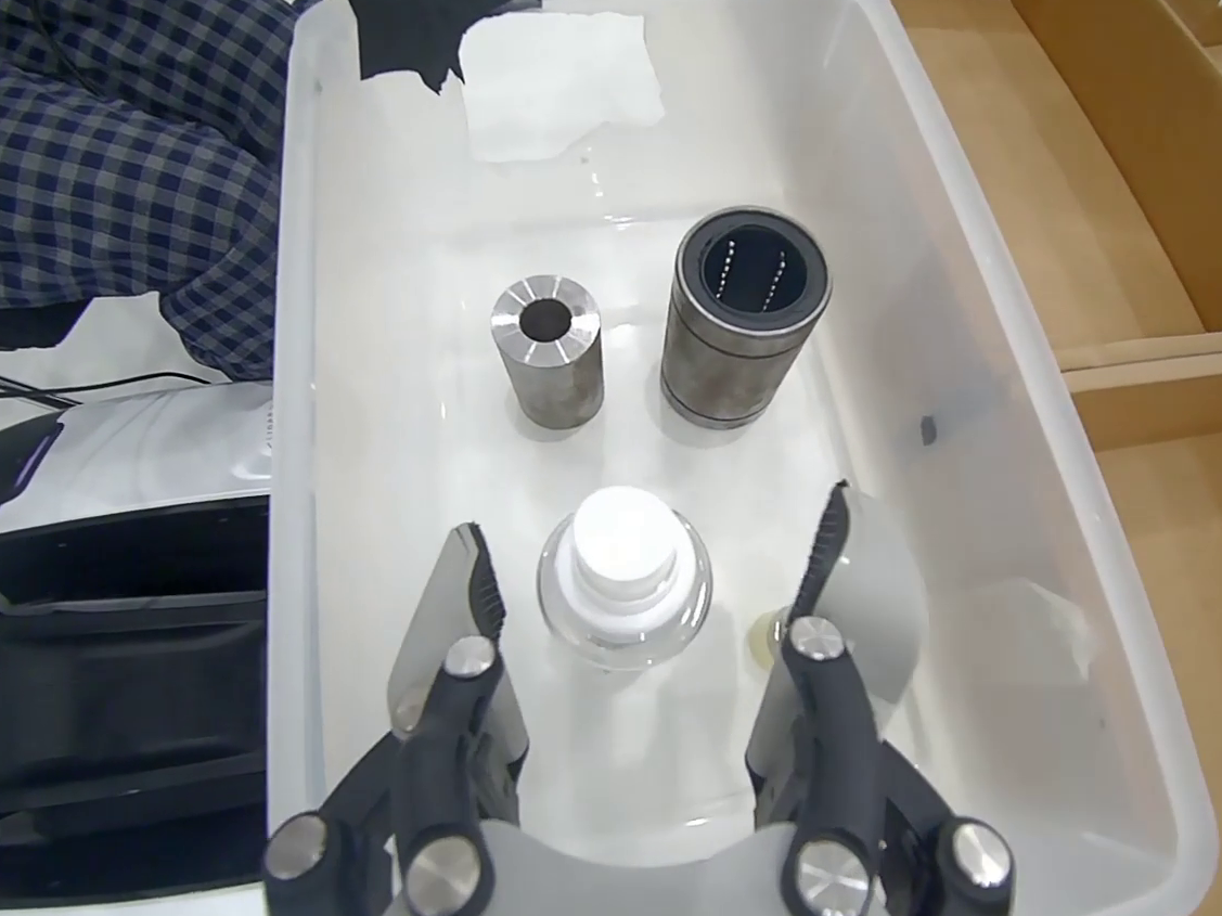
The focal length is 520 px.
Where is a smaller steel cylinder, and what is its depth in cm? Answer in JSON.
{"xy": [551, 349], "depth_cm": 17.6}
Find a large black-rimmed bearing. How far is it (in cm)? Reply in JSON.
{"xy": [742, 318], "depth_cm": 16.0}
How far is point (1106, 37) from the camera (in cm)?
26.6
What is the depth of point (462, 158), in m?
0.21
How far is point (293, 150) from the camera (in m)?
0.14
